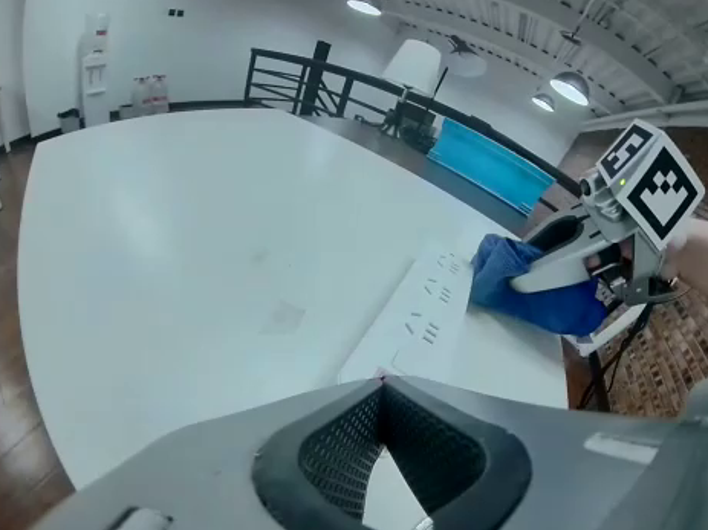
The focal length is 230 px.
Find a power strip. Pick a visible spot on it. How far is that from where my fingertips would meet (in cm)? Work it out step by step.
Where the fingertips would meet: pixel (388, 358), depth ≈ 11.0 cm
Power strip: pixel (416, 316), depth ≈ 15.4 cm
Forward = object depth − fingertip depth = 15.4 − 11.0 = 4.4 cm
Right of the fingertips ≈ 2.2 cm
Down from the fingertips ≈ -0.9 cm
Straight-line distance = √(forward² + right² + down²) = √(4.4² + 2.2² + (-0.9)²) = 5.0 cm
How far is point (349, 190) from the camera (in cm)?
32.2
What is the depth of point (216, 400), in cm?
9.2
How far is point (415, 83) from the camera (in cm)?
67.6
